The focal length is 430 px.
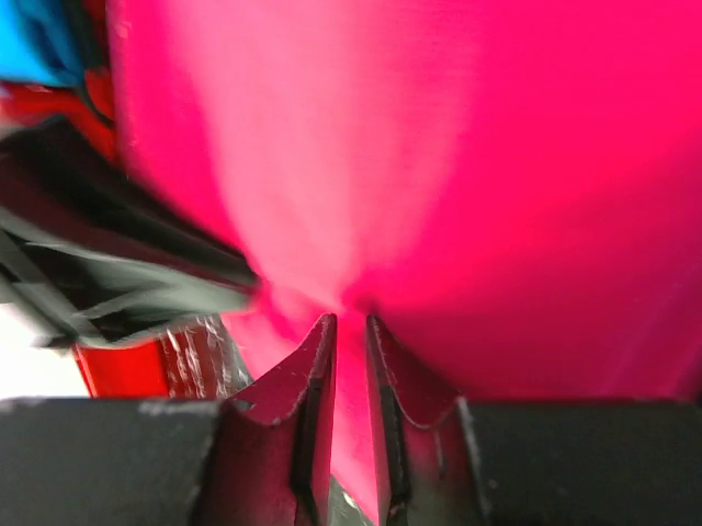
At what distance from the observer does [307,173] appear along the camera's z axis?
0.150 m

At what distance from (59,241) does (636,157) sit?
20.5cm

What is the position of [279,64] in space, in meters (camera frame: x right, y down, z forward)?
(-0.026, -0.069, 0.145)

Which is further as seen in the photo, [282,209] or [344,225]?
[282,209]

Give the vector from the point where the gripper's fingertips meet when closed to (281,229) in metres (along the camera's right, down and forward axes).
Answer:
(-0.029, -0.035, 0.027)

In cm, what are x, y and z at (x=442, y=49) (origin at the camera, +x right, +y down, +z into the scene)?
(2.0, -4.9, 9.6)

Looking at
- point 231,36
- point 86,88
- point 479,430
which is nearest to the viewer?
point 479,430

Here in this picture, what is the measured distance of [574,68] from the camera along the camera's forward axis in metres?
0.077

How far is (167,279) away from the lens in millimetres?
196

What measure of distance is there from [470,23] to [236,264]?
6.04 inches

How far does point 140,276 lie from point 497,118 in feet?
0.562

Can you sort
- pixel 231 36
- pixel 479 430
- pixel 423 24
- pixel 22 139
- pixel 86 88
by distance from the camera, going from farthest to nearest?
pixel 86 88
pixel 22 139
pixel 231 36
pixel 423 24
pixel 479 430

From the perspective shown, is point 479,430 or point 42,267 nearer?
point 479,430

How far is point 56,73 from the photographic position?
11.96 inches

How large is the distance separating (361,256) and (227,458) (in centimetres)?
10.5

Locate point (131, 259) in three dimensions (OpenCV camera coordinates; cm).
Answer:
(-10.0, -0.4, 19.1)

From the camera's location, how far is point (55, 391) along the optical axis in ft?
2.499

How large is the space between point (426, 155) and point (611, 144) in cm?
4.2

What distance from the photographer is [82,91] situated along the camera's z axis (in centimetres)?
33.3

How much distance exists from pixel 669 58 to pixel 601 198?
2.5 centimetres

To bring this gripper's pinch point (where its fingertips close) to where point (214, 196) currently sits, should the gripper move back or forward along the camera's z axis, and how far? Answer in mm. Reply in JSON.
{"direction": "forward", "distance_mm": 69}

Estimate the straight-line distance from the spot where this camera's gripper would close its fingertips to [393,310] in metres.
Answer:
0.020

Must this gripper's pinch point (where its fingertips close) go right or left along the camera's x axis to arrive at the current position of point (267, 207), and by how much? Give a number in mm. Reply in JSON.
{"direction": "left", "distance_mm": 35}

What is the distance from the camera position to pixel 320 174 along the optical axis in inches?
5.64

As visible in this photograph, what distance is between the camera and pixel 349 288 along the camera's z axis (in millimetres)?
151

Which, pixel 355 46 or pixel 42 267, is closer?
pixel 355 46

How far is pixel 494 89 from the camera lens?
0.089m
